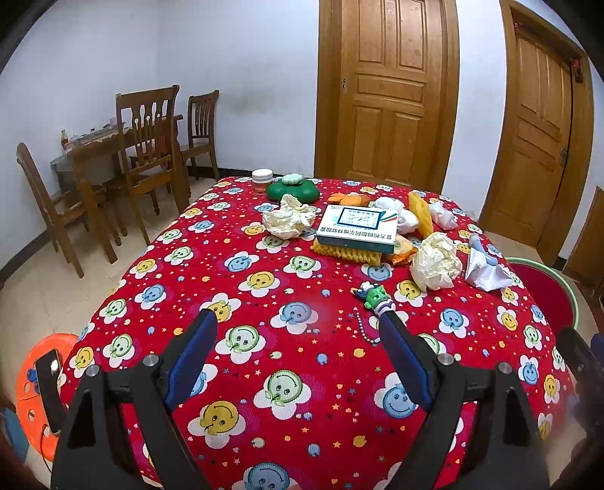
**Check whether the distance from the camera to the point at (327, 385) exceeds 300 mm.**
nope

**Please tell me the depth of the point at (231, 424) as seen from the camera. In mm, please.**
roughly 120 mm

**Can you estimate how far the point at (421, 187) is from the point at (244, 418), in mm?**
roughly 1895 mm

**Farther one, the point at (275, 163) or the point at (373, 117)?**
the point at (275, 163)

**Which of the two, the point at (193, 245) or the point at (244, 418), is further from the camera?**
the point at (193, 245)

